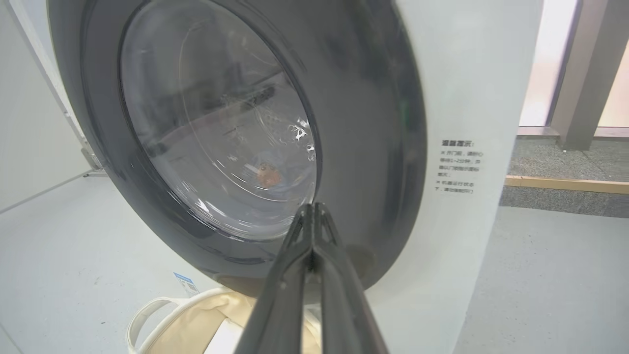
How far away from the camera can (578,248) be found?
0.613 m

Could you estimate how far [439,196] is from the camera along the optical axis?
201 mm

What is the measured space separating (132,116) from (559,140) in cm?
127.5

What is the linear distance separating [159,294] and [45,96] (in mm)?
1730

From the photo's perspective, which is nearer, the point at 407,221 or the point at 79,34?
the point at 407,221

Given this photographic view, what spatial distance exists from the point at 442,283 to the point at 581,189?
2.627 ft

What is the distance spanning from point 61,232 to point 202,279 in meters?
1.175

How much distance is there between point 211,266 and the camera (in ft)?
1.274

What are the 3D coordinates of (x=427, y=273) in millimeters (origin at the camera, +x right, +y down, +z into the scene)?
(120, 100, 246)

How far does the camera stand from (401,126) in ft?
0.500

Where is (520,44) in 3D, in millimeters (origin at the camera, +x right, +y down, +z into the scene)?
(123, -78, 136)

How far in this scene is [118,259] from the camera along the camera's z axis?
3.024 feet

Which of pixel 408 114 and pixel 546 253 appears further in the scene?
pixel 546 253

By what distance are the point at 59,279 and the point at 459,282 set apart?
50.40 inches

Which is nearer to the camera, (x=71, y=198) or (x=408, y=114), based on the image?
(x=408, y=114)

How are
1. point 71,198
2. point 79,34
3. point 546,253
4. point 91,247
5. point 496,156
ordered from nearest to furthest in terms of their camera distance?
point 496,156 → point 79,34 → point 546,253 → point 91,247 → point 71,198

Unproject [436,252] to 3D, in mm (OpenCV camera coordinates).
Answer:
(120, 72, 229)

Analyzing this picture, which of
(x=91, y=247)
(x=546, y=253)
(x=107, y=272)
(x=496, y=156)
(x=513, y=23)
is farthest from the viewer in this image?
(x=91, y=247)

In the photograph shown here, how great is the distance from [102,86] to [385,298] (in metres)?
0.452

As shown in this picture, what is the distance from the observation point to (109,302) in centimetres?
73.4

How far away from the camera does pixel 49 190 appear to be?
1582 mm

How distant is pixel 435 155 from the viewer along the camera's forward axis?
186 millimetres

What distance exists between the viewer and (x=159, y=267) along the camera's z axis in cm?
85.2
